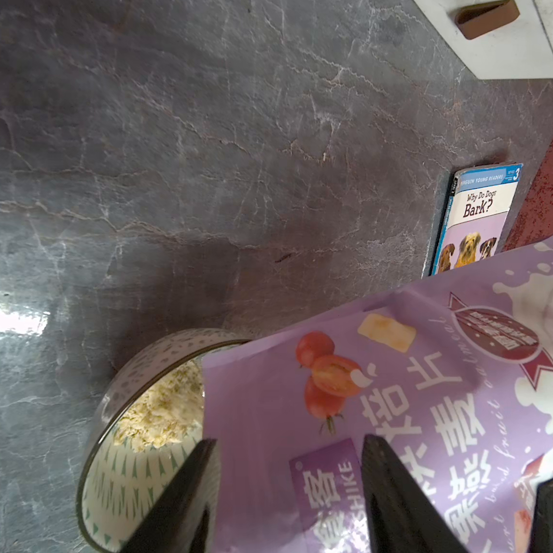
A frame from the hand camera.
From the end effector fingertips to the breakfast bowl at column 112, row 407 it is 8.3 cm.
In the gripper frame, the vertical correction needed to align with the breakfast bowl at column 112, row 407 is 2.0 cm down.
